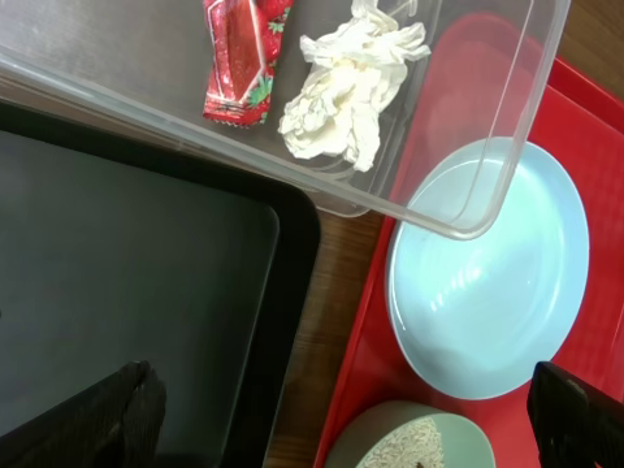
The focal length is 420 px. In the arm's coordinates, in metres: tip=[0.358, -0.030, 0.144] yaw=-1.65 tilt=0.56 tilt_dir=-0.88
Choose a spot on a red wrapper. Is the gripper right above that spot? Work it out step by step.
Red wrapper: pixel (239, 59)
Going straight down, the gripper lands at: (228, 274)
Error right in the picture: about 0.002 m
Error up in the picture: about 0.111 m
Picture right, in the arm's axes = (cos(yaw), sin(yaw)) = (cos(-1.65), sin(-1.65)) = (-0.079, -0.997)
Picture up, in the arm's axes = (-sin(yaw), cos(yaw)) = (0.997, -0.079)
Move = error right * picture right + error up * picture up = 0.002 * (-0.079, -0.997) + 0.111 * (0.997, -0.079) = (0.111, -0.011) m
New position = tip + move = (0.358, -0.030) + (0.111, -0.011) = (0.469, -0.041) m
Distance to move = sqrt(0.111^2 + (-0.011)^2) = 0.112 m
Lined up (within 0.02 m)? 0.112 >= 0.02, so no
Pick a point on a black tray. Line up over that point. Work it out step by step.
Black tray: pixel (60, 260)
Going straight down, the gripper lands at: (228, 274)
Error right in the picture: about -0.078 m
Error up in the picture: about 0.012 m
Picture right, in the arm's axes = (cos(yaw), sin(yaw)) = (cos(-1.65), sin(-1.65)) = (-0.079, -0.997)
Picture up, in the arm's axes = (-sin(yaw), cos(yaw)) = (0.997, -0.079)
Move = error right * picture right + error up * picture up = -0.078 * (-0.079, -0.997) + 0.012 * (0.997, -0.079) = (0.018, 0.077) m
New position = tip + move = (0.358, -0.030) + (0.018, 0.077) = (0.376, 0.047) m
Distance to move = sqrt(0.018^2 + 0.077^2) = 0.079 m
Lined up to begin with (within 0.02 m)? 0.079 >= 0.02, so no
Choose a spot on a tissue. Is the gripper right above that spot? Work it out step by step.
Tissue: pixel (346, 85)
Going straight down, the gripper lands at: (228, 274)
Error right in the picture: about 0.051 m
Error up in the picture: about 0.099 m
Picture right, in the arm's axes = (cos(yaw), sin(yaw)) = (cos(-1.65), sin(-1.65)) = (-0.079, -0.997)
Picture up, in the arm's axes = (-sin(yaw), cos(yaw)) = (0.997, -0.079)
Move = error right * picture right + error up * picture up = 0.051 * (-0.079, -0.997) + 0.099 * (0.997, -0.079) = (0.095, -0.059) m
New position = tip + move = (0.358, -0.030) + (0.095, -0.059) = (0.453, -0.089) m
Distance to move = sqrt(0.095^2 + (-0.059)^2) = 0.112 m
Lined up (within 0.02 m)? 0.112 >= 0.02, so no
